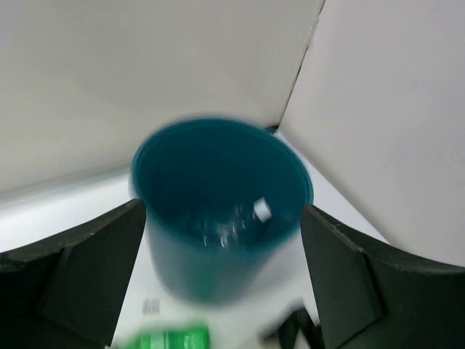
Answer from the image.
**can u tell if the green bottle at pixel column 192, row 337 is left or right of gripper**
left

**How far into the scene is the green bottle, counting from the camera in millimeters? No need to be exact. Number only.**
437

